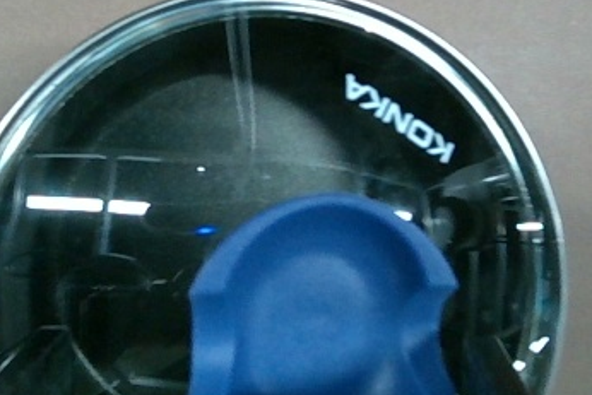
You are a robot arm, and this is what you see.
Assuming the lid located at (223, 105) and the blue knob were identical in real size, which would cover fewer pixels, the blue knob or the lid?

The lid

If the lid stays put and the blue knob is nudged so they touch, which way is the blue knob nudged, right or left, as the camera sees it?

Left

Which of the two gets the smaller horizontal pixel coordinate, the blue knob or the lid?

The lid

